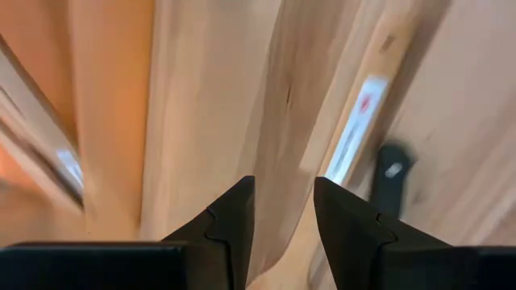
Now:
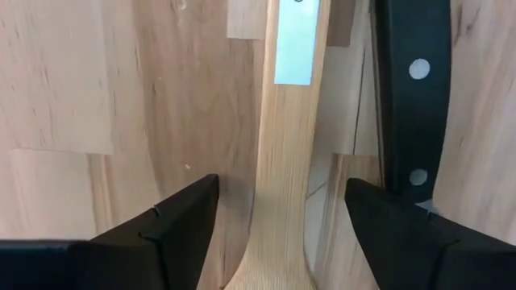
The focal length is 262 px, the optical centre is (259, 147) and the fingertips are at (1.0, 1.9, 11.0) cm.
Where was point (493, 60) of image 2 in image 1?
[432, 215]
